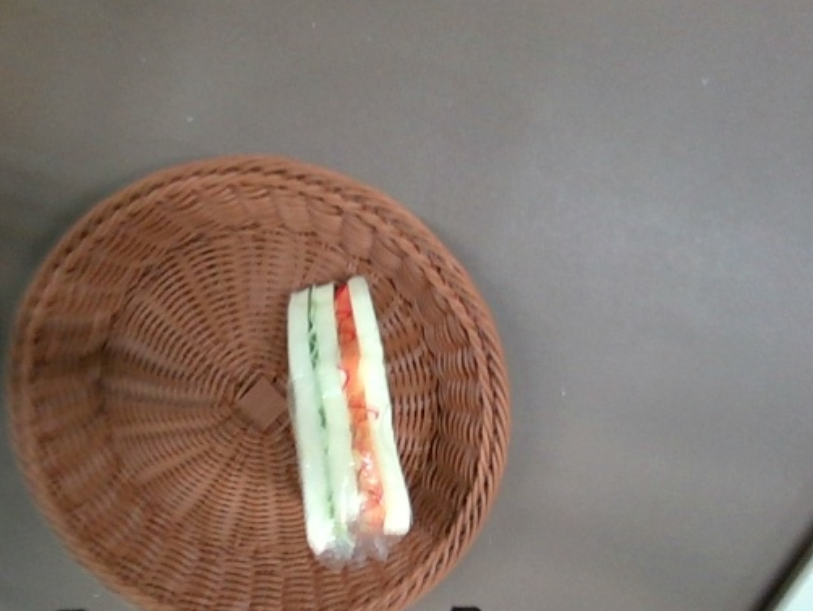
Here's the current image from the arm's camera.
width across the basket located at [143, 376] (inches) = 11.3
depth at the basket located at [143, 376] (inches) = 15.6
